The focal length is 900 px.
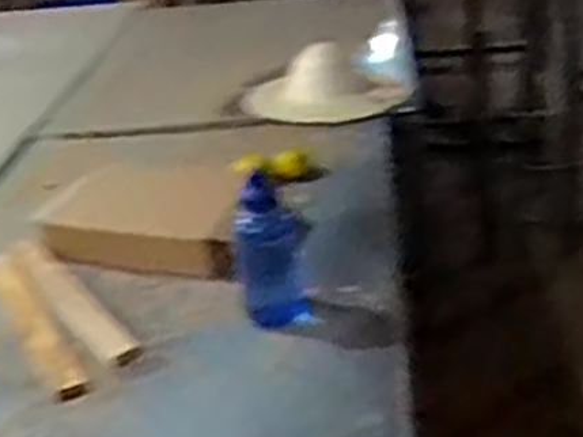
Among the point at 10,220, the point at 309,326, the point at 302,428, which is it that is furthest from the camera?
the point at 10,220

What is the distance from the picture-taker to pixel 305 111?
230.3cm

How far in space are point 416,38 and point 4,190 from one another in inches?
57.67

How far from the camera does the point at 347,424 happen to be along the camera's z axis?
1.195 meters

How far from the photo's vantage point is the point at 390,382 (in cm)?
126.2

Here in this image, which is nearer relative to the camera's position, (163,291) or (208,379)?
(208,379)

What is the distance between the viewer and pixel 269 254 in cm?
145.1

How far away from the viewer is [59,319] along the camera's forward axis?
1503 millimetres

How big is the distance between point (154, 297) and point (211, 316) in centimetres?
10.3

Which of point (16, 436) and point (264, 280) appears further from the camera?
point (264, 280)

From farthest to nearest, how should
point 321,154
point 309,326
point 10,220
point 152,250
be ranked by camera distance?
point 321,154 > point 10,220 > point 152,250 > point 309,326

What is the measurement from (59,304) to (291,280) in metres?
0.408

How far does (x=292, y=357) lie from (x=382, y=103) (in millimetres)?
1070

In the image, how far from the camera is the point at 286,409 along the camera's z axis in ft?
4.136

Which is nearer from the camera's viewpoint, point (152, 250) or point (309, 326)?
point (309, 326)

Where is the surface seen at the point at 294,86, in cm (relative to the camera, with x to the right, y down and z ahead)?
(0.7, -34.7, 234.2)

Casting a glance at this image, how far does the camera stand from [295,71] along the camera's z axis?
92.35 inches

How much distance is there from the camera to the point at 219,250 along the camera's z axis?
1.541m

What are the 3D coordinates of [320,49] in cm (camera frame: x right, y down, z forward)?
(7.6, -44.9, 236.8)

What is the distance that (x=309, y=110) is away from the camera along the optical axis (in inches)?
90.22

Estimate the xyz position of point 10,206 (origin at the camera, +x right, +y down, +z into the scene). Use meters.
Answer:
(-0.604, -0.025, 1.943)

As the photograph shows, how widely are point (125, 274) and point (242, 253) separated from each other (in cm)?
23.6

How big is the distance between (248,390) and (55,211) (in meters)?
1.014
